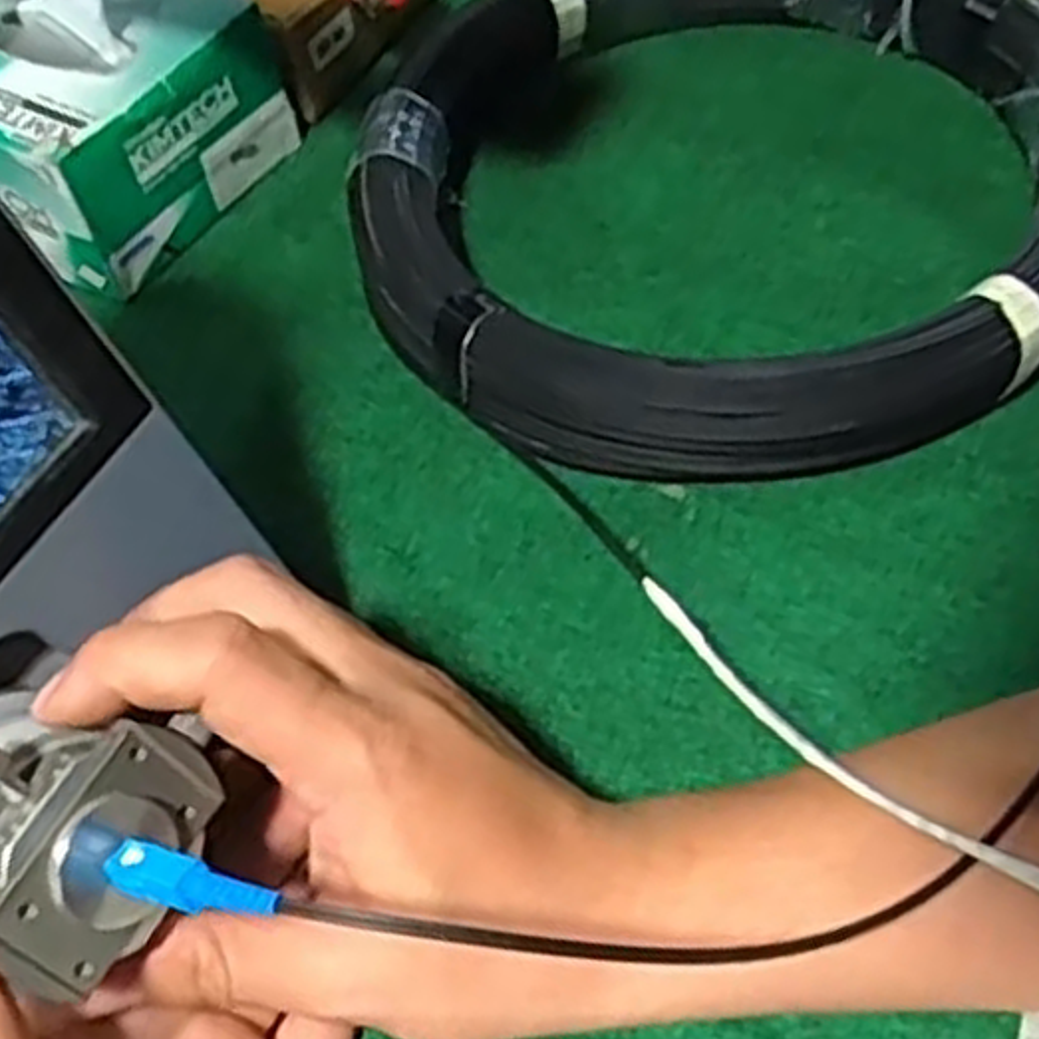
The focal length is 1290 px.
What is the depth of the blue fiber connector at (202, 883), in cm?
25.9
